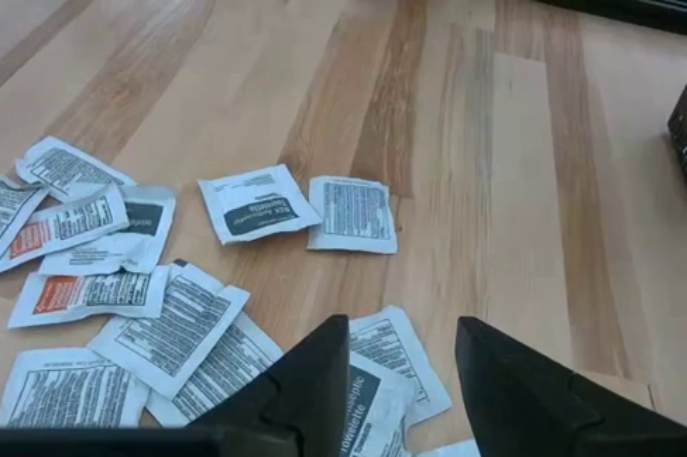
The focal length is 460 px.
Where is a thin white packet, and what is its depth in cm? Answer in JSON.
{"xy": [59, 298], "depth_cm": 20.1}
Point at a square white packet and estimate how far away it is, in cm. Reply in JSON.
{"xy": [54, 164], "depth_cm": 24.5}
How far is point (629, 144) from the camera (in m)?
0.332
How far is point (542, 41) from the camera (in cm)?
40.0
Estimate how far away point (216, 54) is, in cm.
32.6
